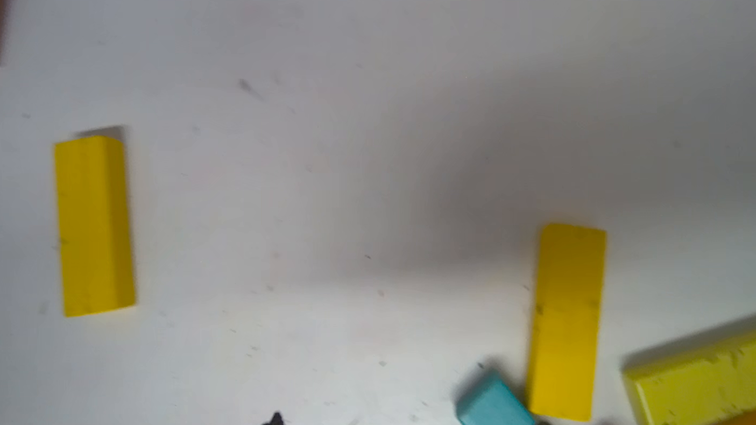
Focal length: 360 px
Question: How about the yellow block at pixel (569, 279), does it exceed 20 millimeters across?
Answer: yes

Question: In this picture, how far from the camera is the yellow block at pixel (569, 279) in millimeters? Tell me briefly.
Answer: Estimated at 184 millimeters.

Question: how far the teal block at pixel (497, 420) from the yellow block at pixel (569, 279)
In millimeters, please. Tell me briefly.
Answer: Roughly 75 millimeters.

